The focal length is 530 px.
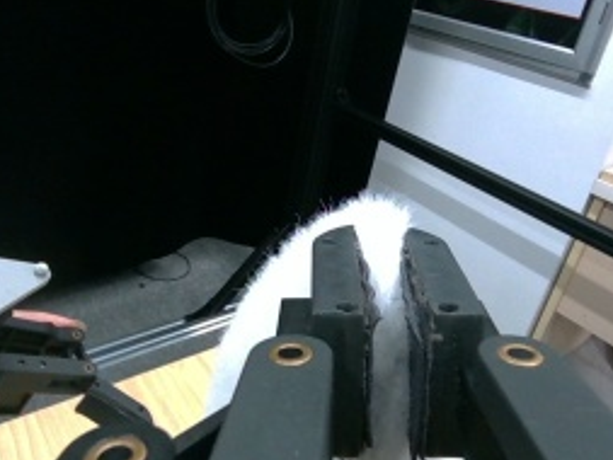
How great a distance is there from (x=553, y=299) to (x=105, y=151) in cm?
131.9

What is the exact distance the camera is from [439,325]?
7.7cm

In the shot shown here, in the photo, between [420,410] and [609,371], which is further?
[609,371]

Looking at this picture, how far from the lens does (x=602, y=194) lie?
3.974 feet

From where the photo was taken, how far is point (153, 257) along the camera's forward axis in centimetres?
184.8

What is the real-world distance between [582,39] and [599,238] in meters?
0.52

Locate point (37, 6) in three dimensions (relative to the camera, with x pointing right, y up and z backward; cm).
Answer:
(-61.4, 51.4, -123.5)

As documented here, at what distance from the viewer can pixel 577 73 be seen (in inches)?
47.42

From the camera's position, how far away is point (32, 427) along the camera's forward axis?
0.56 metres

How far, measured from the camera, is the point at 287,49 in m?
1.58

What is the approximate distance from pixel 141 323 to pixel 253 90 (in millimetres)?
815

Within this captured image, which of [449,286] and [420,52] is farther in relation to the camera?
[420,52]

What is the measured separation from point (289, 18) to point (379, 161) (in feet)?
1.77

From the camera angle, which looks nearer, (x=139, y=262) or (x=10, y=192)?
(x=10, y=192)

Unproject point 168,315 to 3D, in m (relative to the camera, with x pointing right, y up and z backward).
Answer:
(-0.442, -0.278, -1.715)

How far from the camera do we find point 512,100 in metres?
1.34

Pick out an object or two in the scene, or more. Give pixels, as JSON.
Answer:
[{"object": "white fabric", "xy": [369, 219]}]

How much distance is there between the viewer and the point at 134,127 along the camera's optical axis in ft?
5.08
